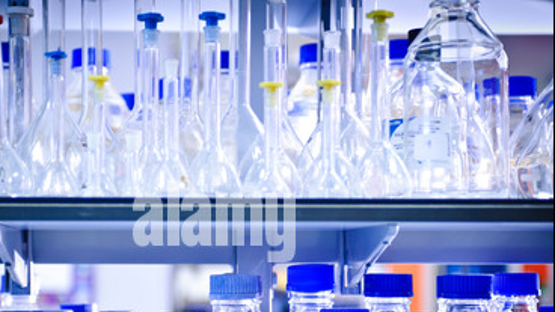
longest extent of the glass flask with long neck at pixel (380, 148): 0.19 metres
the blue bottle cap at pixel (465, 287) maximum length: 0.05 metres
